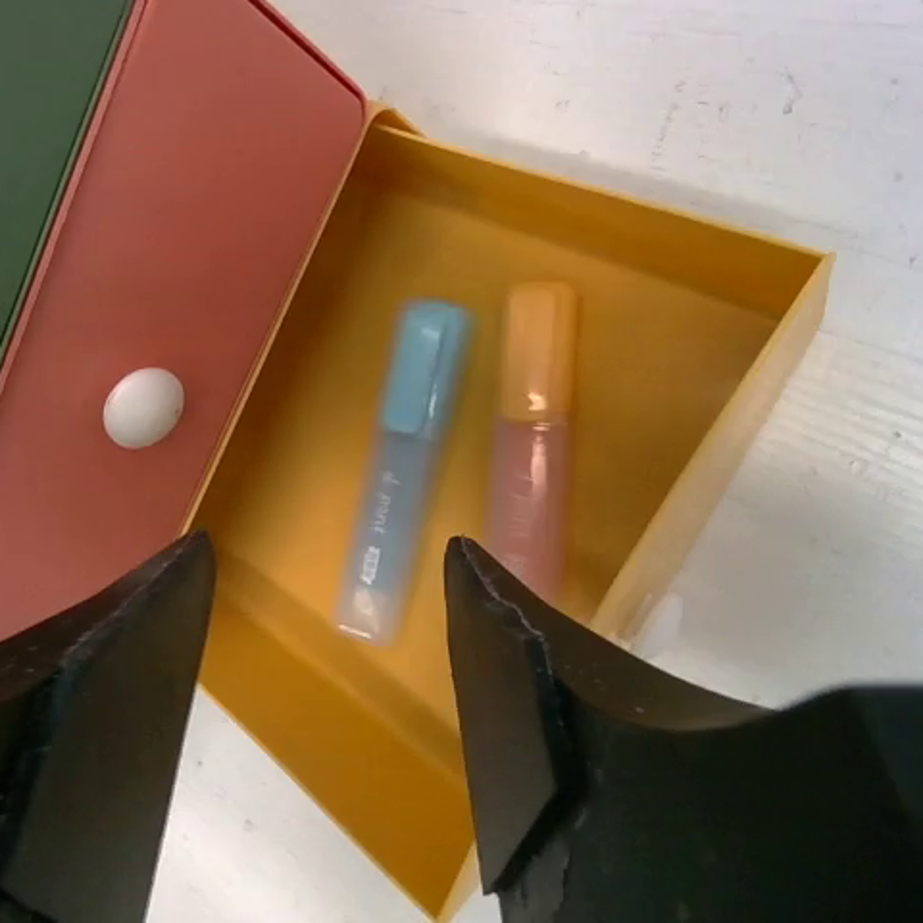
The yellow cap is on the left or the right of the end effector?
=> Right.
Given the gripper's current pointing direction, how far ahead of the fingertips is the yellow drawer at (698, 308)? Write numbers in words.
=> Nine centimetres.
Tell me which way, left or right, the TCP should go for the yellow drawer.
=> Right.
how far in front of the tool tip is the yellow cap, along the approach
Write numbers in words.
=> Ten centimetres.
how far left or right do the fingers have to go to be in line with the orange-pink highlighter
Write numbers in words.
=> Six centimetres right.
